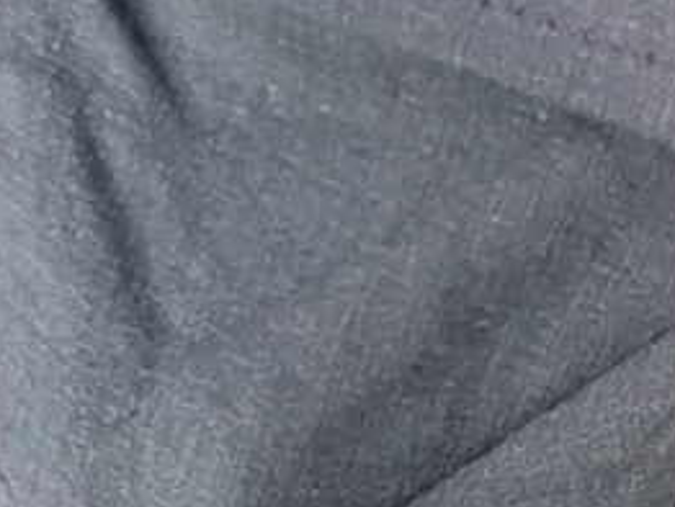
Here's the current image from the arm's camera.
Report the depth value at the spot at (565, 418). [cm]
8.7
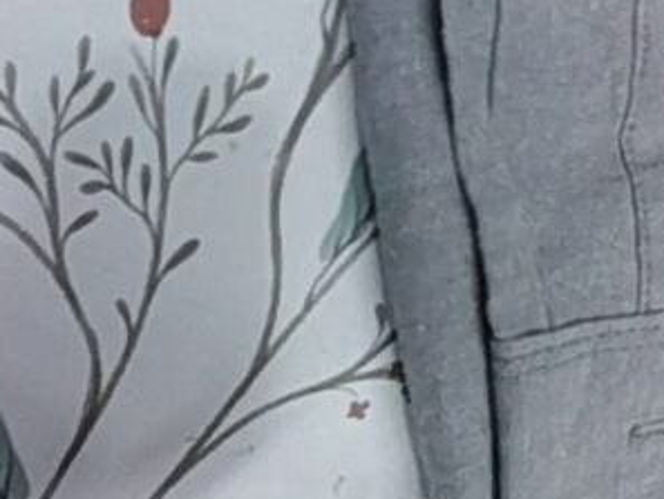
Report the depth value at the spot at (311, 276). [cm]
12.3
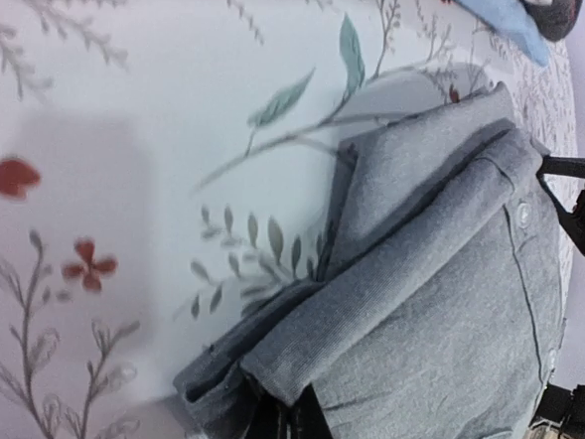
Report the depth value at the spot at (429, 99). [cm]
13.3
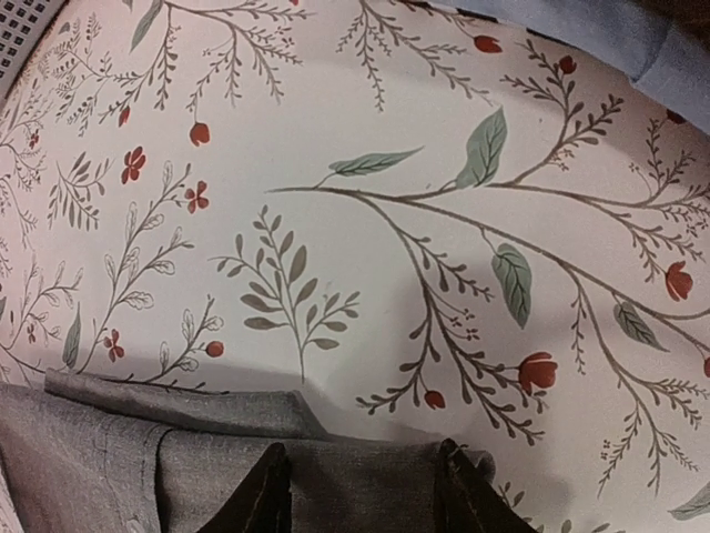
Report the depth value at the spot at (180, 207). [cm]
13.2
